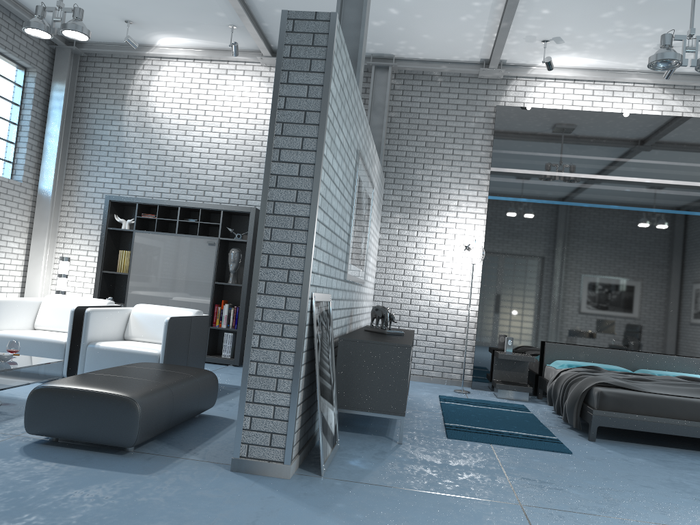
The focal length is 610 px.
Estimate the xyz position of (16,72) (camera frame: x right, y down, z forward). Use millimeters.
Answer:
(-4279, -2431, 7767)

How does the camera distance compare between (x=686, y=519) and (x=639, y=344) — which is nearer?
(x=686, y=519)

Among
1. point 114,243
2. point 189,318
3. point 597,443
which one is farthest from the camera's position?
point 114,243

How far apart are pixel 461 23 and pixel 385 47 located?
1.13 meters

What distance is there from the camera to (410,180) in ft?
25.3

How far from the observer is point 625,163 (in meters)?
7.28

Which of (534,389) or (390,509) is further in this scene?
(534,389)

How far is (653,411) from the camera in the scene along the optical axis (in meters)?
4.88

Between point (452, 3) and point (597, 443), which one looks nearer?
point (597, 443)

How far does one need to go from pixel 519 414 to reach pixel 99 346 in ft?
12.6

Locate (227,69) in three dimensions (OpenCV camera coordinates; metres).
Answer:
(-1.63, -2.58, 8.09)

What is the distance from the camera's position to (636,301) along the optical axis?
23.5 ft

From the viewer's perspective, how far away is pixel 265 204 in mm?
3263

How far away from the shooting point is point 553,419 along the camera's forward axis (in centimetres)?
578

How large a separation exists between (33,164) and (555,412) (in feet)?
23.3

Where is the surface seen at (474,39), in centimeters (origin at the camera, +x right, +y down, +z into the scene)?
(141, -253, 686)

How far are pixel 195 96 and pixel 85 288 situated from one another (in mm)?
2954

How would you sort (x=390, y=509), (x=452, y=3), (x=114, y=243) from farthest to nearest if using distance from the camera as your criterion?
(x=114, y=243) → (x=452, y=3) → (x=390, y=509)

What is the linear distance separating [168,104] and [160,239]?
199cm

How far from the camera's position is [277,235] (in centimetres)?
325

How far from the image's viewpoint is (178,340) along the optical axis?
201 inches

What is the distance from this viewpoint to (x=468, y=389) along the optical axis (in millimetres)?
7234

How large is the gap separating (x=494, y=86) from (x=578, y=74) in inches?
39.2
